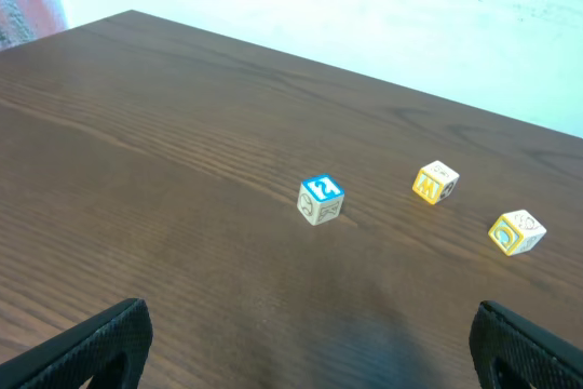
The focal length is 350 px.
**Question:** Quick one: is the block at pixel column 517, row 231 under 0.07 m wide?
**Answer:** Yes.

